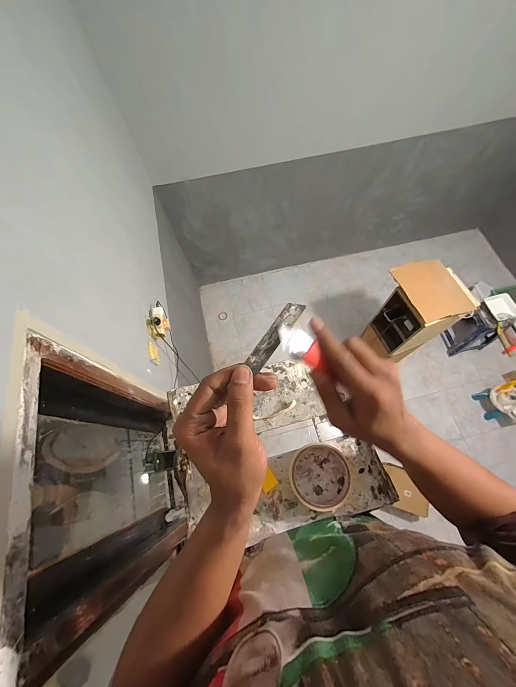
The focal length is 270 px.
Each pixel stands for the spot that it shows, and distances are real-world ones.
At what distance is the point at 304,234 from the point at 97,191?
182.3 cm

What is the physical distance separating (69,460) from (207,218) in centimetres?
176.9

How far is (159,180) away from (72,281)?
130.5cm

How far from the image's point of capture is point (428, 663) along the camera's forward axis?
6.77 inches

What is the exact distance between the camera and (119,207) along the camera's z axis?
100.4 centimetres

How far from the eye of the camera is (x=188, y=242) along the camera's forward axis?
2.16 meters

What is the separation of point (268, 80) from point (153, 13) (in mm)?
523

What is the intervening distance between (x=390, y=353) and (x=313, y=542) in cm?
176.3

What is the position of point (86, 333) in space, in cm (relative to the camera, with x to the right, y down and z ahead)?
(-39.9, -2.4, 62.5)

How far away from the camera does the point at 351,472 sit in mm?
398

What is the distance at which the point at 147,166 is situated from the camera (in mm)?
1546

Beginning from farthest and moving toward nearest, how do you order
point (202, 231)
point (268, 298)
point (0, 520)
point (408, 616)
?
1. point (268, 298)
2. point (202, 231)
3. point (0, 520)
4. point (408, 616)

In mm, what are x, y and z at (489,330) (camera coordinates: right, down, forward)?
(1744, -97, 2018)

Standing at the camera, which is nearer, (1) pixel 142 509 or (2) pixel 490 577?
(2) pixel 490 577

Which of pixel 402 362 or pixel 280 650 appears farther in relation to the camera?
pixel 402 362

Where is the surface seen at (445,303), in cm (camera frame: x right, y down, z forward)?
(99.3, -21.1, 142.3)

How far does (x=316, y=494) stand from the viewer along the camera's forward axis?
1.279ft

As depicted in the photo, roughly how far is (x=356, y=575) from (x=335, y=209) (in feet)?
7.84

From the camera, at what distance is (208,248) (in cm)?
229.5

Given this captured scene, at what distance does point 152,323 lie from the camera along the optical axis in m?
1.02

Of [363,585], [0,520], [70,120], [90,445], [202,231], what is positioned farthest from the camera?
[202,231]

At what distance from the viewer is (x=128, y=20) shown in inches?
44.25

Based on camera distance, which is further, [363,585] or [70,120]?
[70,120]
